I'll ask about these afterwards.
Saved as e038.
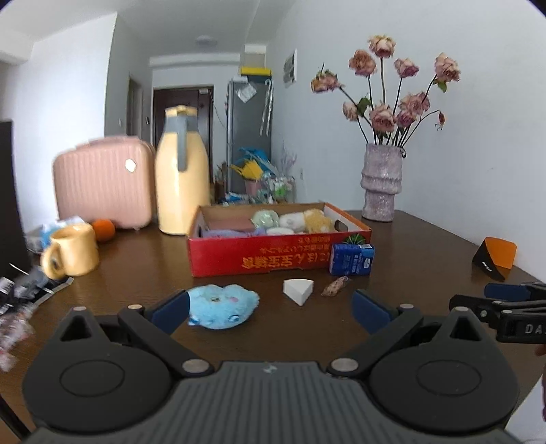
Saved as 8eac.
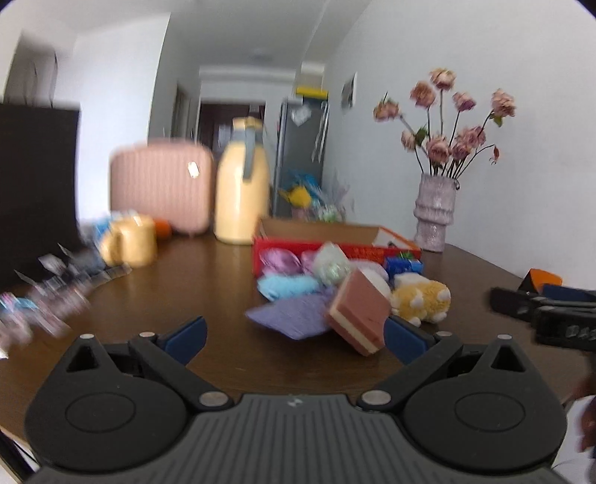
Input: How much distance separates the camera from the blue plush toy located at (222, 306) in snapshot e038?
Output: 28.4 cm
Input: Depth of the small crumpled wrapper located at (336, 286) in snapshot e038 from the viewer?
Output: 38.2 cm
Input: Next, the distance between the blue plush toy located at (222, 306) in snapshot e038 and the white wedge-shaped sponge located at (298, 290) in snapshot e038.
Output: 11.9 cm
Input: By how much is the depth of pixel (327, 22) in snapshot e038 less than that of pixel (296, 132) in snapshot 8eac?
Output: 180.4 cm
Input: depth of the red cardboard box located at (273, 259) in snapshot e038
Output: 42.6 cm
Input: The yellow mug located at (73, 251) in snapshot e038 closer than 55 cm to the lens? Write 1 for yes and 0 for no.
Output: 1
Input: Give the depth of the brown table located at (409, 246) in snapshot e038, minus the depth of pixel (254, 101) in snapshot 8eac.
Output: -386.2 cm
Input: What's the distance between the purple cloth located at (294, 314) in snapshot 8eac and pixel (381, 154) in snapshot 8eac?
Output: 165.1 cm
